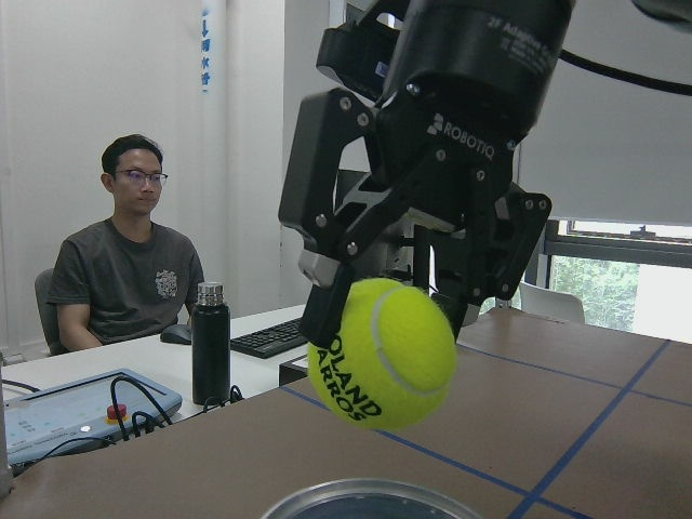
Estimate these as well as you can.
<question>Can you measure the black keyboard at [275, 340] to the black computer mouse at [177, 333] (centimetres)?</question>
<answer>Around 25.7 centimeters</answer>
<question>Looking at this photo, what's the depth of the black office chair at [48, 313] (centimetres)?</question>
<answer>Around 155.5 centimeters</answer>
